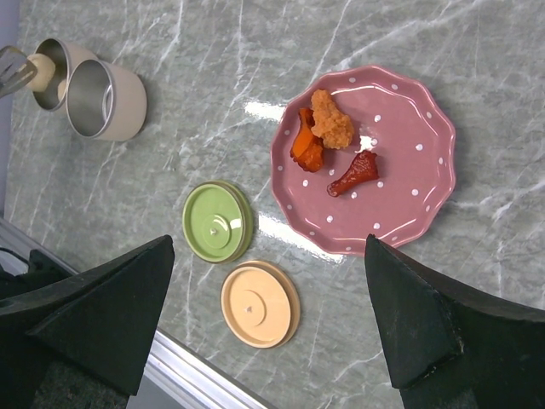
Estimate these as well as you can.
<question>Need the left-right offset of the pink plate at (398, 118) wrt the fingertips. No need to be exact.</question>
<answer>right by 124 mm</answer>
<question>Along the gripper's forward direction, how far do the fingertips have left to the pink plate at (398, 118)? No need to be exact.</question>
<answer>roughly 199 mm</answer>
